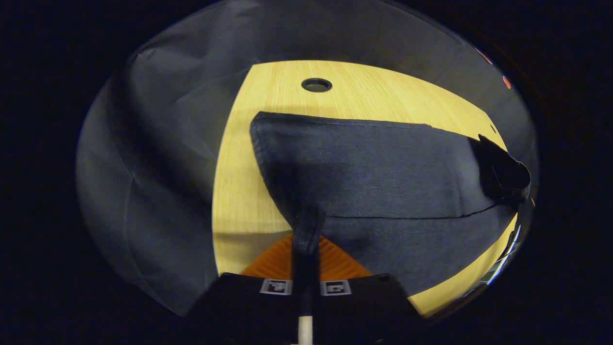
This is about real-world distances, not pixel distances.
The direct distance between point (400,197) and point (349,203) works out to 0.06 m.
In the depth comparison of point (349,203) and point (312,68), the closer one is point (349,203).
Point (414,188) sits 0.15 m from the camera.
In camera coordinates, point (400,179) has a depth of 0.16 m.
